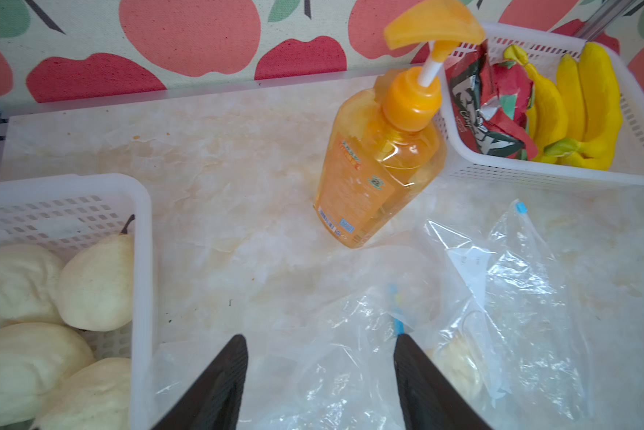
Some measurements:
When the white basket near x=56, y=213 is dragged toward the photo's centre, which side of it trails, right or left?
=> left
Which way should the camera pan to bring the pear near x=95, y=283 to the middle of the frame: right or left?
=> left
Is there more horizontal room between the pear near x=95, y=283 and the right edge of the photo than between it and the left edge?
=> yes
